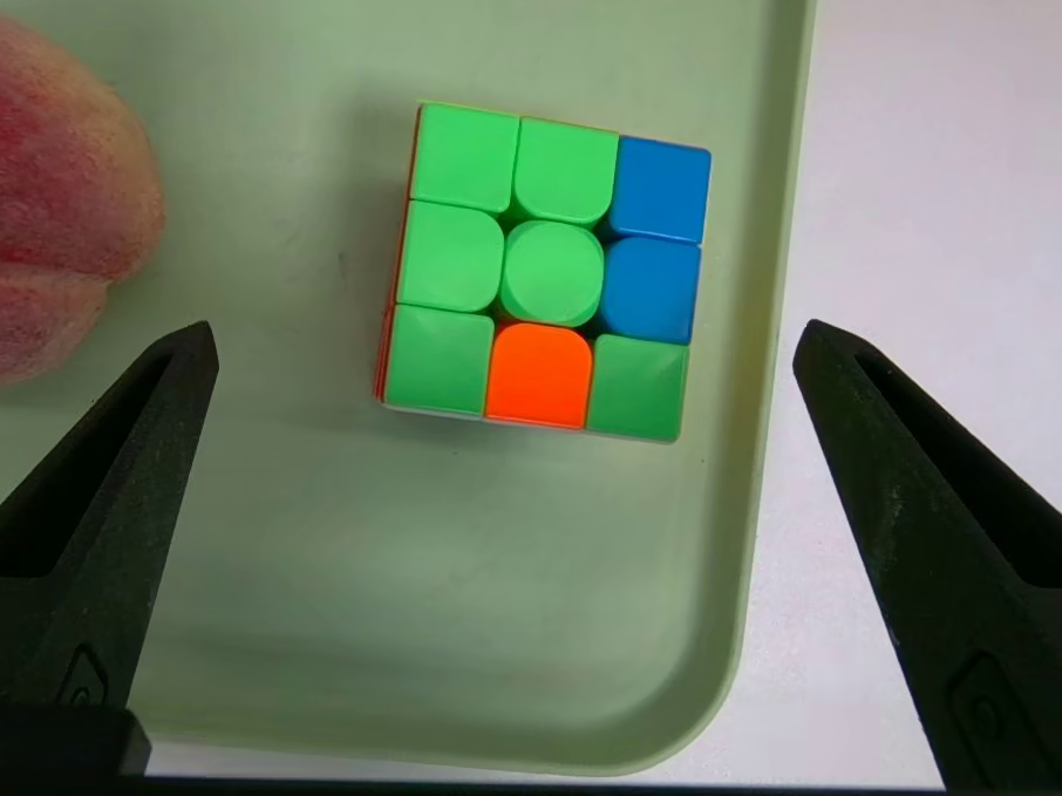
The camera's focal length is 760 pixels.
**how wide the cube at (637, 366) is? Roughly is fine. Reply in plain English.**
Close to 17 millimetres.

**Do you think the cube at (637, 366) or the green tray is closer to the camera? Reply in plain English.**
I'd say the cube.

